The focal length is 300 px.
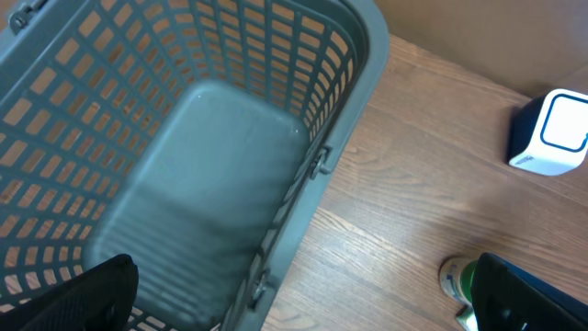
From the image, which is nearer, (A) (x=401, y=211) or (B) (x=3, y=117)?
(B) (x=3, y=117)

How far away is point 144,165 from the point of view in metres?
0.46

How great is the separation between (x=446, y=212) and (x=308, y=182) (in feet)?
1.29

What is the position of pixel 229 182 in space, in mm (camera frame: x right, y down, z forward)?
(-103, 25, 464)

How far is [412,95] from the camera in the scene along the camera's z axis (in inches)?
22.02

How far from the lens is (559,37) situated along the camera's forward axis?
1.459 feet

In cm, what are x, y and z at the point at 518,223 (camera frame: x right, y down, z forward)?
(38.3, 9.8, 50.7)

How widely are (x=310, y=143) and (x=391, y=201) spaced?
0.17 meters

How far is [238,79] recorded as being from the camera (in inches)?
18.41

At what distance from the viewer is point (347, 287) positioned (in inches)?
18.41

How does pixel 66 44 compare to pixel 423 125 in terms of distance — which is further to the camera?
pixel 423 125

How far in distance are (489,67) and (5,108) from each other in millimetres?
686

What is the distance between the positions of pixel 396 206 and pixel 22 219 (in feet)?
1.61

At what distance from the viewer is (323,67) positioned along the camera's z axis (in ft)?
1.12

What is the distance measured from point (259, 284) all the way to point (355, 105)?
0.14 meters

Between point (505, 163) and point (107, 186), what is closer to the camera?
point (107, 186)

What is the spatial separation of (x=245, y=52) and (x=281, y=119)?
0.13 metres

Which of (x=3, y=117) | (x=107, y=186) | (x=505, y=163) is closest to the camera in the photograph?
(x=3, y=117)

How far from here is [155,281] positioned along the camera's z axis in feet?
1.39

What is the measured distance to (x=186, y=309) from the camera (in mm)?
417

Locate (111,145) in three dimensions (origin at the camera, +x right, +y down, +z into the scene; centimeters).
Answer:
(-23.5, -2.7, 37.9)

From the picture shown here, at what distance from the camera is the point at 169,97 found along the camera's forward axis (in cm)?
45.1

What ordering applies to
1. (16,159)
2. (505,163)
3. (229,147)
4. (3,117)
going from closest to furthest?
(3,117) < (16,159) < (229,147) < (505,163)
